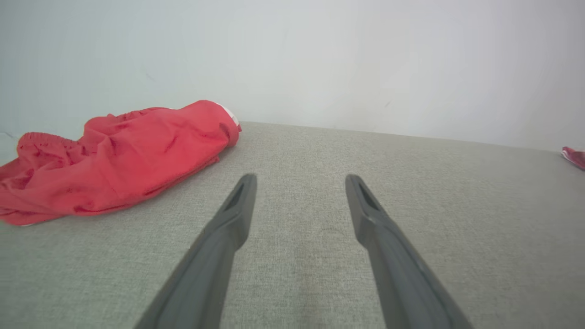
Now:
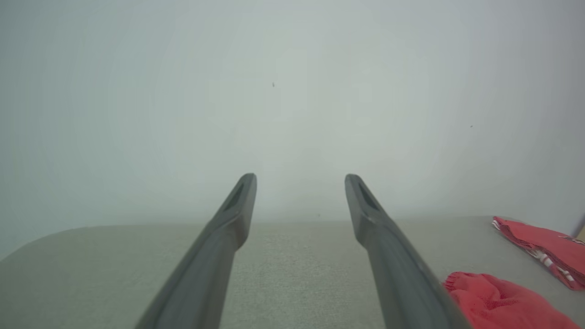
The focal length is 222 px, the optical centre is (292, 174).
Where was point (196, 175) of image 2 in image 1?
[249, 81]
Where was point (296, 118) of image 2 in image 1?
[356, 18]
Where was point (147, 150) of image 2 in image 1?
[204, 51]
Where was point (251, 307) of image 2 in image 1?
[309, 170]
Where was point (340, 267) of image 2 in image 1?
[395, 157]
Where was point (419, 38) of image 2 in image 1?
out of view
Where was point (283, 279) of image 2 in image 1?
[338, 158]
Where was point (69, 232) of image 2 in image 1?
hidden
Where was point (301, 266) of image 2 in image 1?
[355, 151]
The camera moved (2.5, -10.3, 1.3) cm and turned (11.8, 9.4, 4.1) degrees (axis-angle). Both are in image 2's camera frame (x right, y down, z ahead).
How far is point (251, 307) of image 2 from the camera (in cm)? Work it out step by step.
Match in image 1: (309, 170)
Lens distortion: small
With the camera's turn undone = (309, 170) rotated by (-11.8, -9.4, -4.1) degrees = (274, 216)
Shift in y = 216 - 307 = -91 px
Pixels from centre = 216 - 174 = 42 px
Depth = (focal length × move down - pixels from centre × move ahead) / shift = (222 × (-10.3) - 42 × 1.3) / (-91) = (-2286.6 - 54.6) / (-91) = -2341.2 / (-91) = 25.7 cm
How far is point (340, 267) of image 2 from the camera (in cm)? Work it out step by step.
Match in image 1: (395, 157)
Lens distortion: small
With the camera's turn undone = (395, 157) rotated by (-11.8, -9.4, -4.1) degrees = (354, 197)
Shift in y = 197 - 267 = -70 px
Pixels from centre = 197 - 174 = 23 px
Depth = (focal length × move down - pixels from centre × move ahead) / shift = (222 × (-10.3) - 23 × 1.3) / (-70) = (-2286.6 - 29.9) / (-70) = -2316.5 / (-70) = 33.1 cm
